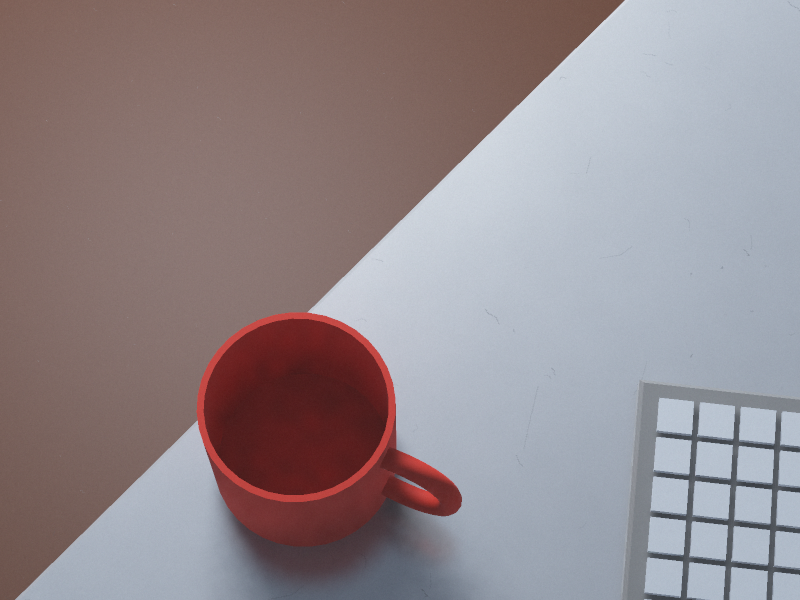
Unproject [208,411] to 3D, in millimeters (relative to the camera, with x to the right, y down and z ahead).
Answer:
(-84, 49, 873)

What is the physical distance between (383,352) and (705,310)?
15.6cm

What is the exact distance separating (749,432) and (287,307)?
0.883 metres

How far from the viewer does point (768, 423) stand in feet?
3.005

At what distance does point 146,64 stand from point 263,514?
1036 mm

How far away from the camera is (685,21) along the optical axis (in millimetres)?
1009

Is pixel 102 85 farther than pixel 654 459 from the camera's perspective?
Yes

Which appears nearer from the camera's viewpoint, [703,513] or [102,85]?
[703,513]

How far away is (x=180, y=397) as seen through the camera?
1727 mm

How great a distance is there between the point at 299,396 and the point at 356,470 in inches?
1.78

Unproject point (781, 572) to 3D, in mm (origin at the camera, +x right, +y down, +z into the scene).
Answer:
(172, 123, 894)

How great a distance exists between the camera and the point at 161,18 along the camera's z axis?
6.098 feet

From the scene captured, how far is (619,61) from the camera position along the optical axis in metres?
1.001

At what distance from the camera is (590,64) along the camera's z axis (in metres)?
1.001

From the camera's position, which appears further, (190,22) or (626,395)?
(190,22)

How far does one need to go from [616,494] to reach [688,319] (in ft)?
0.310

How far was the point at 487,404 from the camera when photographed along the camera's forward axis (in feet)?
3.075

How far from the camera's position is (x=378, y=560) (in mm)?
911

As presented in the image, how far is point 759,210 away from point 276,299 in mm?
838

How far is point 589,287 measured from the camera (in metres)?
0.958

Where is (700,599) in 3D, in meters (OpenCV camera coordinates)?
(0.134, 0.134, 0.889)
